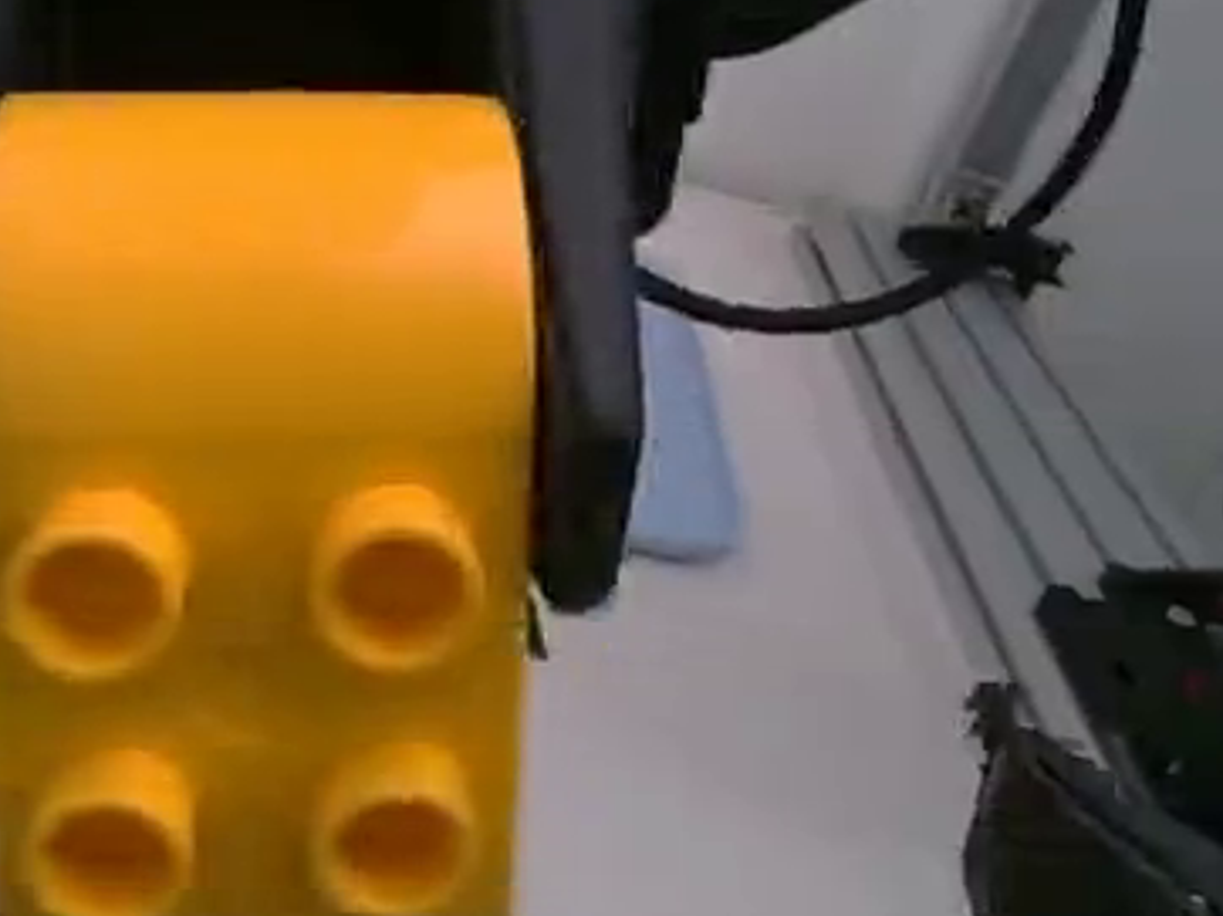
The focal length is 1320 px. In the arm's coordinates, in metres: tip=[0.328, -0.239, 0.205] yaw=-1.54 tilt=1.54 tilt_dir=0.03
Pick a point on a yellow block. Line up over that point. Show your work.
Yellow block: pixel (244, 316)
Where the gripper would land: (447, 809)
Error right in the image: about -0.020 m
Error up in the image: about -0.003 m
Image right, in the arm's axes = (cos(yaw), sin(yaw)) = (cos(-1.54), sin(-1.54)) = (0.031, -1.000)
Image up, in the arm's axes = (-sin(yaw), cos(yaw)) = (1.000, 0.031)
Move = error right * image right + error up * image up = -0.020 * (0.031, -1.000) + (-0.003) * (1.000, 0.031) = (-0.004, 0.020) m
Goal = tip + move = (0.328, -0.239) + (-0.004, 0.020) = (0.324, -0.219) m
Distance to move = sqrt((-0.004)^2 + 0.020^2) = 0.02040 m
Lined up already (within 0.02 m)? 0.02040 >= 0.02, so no
